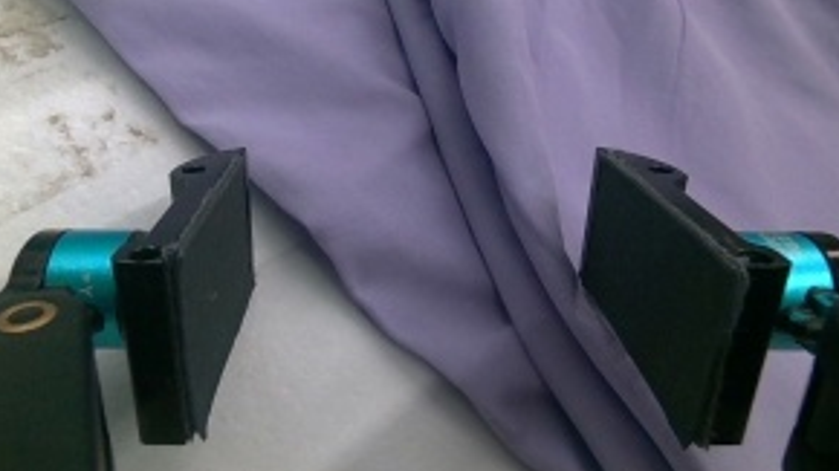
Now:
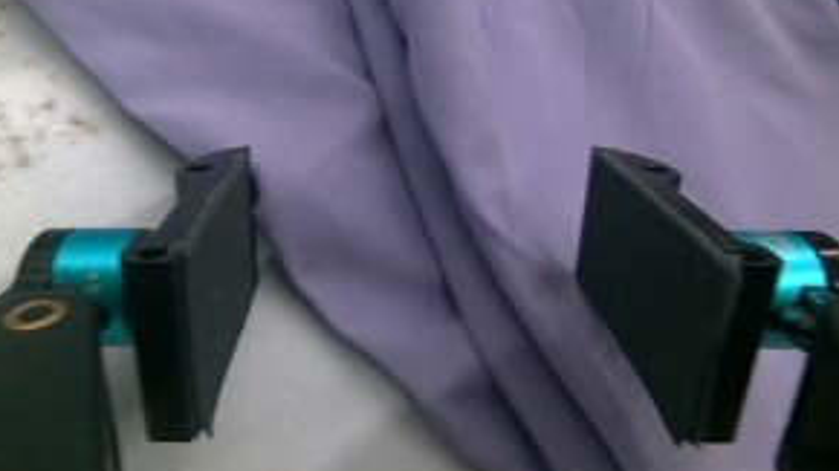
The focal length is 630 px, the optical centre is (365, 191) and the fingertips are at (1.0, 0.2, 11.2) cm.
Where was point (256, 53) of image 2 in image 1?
[306, 65]
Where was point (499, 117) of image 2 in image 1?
[543, 129]
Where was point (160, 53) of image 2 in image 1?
[213, 65]
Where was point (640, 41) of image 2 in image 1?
[674, 52]
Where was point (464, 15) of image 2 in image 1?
[515, 32]
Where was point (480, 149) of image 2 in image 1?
[532, 163]
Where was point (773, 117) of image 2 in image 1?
[802, 124]
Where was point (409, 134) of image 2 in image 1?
[457, 147]
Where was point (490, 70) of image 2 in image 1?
[536, 84]
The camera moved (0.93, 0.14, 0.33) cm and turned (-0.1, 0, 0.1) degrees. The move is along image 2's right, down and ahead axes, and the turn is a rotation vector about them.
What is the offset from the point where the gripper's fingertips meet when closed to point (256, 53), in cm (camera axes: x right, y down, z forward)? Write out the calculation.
Same point in image 1: (306, 65)
Lens distortion: small
With the camera's turn undone = (306, 65) rotated by (0.1, 0, -0.1) degrees = (306, 64)
Parallax in x = 306 − 256 = 50 px
Pixels from centre = 306 − 365 = -59 px
Depth = (focal length × move right − pixels from centre × move ahead) / parallax = (630 × 0.93 − (-59) × 0.33) / 50 = (585.9 − (-19.47)) / 50 = 605.37 / 50 = 12.1 cm
Right of the camera = (x − centre x) × depth / focal length = (256 − 365) × 12.1 / 630 = -2.1 cm
Down from the camera = (y − centre y) × depth / focal length = (53 − 191) × 12.1 / 630 = -2.7 cm
From the fingertips = (right, down, depth) − fingertips = (-2.1, -2.7, 12.1) − (1.0, 0.2, 11.2) = (-3.1, -2.9, 0.9) cm
Between the fingers? no
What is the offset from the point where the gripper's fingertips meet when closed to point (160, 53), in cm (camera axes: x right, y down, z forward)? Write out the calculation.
Same point in image 1: (213, 65)
Lens distortion: small
With the camera's turn undone = (213, 65) rotated by (0.1, 0, -0.1) degrees = (213, 64)
Parallax in x = 213 − 160 = 53 px
Pixels from centre = 213 − 365 = -152 px
Depth = (focal length × move right − pixels from centre × move ahead) / parallax = (630 × 0.93 − (-152) × 0.33) / 53 = (585.9 − (-50.16)) / 53 = 636.06 / 53 = 12.0 cm
Right of the camera = (x − centre x) × depth / focal length = (160 − 365) × 12.0 / 630 = -3.9 cm
Down from the camera = (y − centre y) × depth / focal length = (53 − 191) × 12.0 / 630 = -2.6 cm
From the fingertips = (right, down, depth) − fingertips = (-3.9, -2.6, 12.0) − (1.0, 0.2, 11.2) = (-4.9, -2.8, 0.8) cm
Between the fingers? no
